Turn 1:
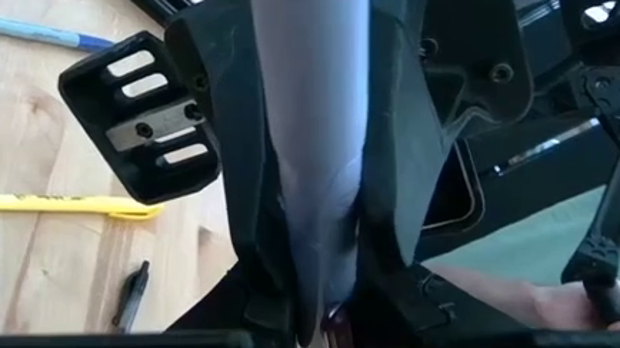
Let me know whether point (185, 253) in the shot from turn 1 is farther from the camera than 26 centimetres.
Yes.

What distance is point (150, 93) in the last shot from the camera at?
15.8 centimetres.

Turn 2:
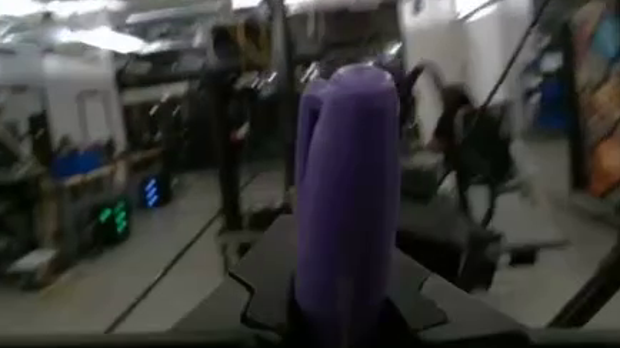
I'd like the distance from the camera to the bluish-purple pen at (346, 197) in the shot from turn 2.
6.8 centimetres.

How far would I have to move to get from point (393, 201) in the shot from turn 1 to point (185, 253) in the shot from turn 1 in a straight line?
33.8 centimetres.

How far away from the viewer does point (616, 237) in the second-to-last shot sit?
57.7 centimetres.

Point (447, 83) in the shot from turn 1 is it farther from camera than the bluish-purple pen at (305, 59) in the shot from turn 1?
Yes.

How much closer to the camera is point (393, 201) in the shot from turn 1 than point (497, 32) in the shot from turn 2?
516.6 centimetres.

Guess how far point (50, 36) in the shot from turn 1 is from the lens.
36.0 centimetres.

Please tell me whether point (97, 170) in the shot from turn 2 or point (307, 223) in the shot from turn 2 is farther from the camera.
Point (97, 170) in the shot from turn 2.

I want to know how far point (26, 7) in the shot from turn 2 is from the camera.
433.2 centimetres.

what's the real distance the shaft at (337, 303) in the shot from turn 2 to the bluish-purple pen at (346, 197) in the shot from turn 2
1.6 centimetres.

